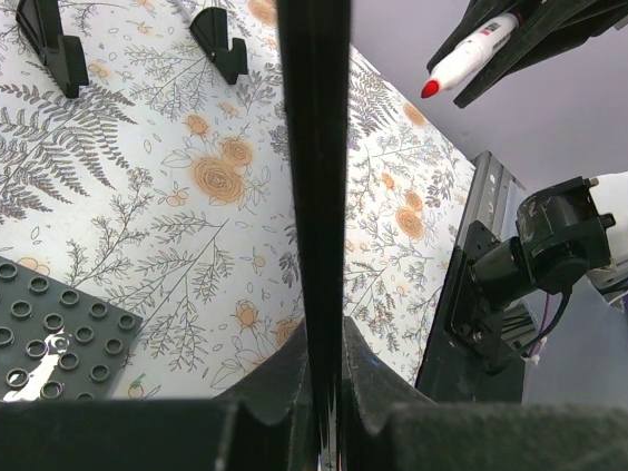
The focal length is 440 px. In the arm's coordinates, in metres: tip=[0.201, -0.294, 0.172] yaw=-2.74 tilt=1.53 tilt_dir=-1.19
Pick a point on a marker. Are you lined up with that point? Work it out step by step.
Marker: at (479, 47)
Where the gripper would land if lowered vertically: (184, 433)
Error right in the picture ~ 0.002 m
Error up in the picture ~ 0.059 m
Picture right, in the arm's axes = (cos(yaw), sin(yaw)) = (cos(-2.74), sin(-2.74)) = (-0.920, -0.391)
Picture up, in the arm's axes = (-sin(yaw), cos(yaw)) = (0.391, -0.920)
Move = error right * picture right + error up * picture up = 0.002 * (-0.920, -0.391) + 0.059 * (0.391, -0.920) = (0.021, -0.055) m
Target = tip + move = (0.201, -0.294) + (0.021, -0.055) = (0.222, -0.349) m
Length of the move = sqrt(0.021**2 + (-0.055)**2) = 0.059 m
Lined up (within 0.02 m)? 0.059 >= 0.02, so no
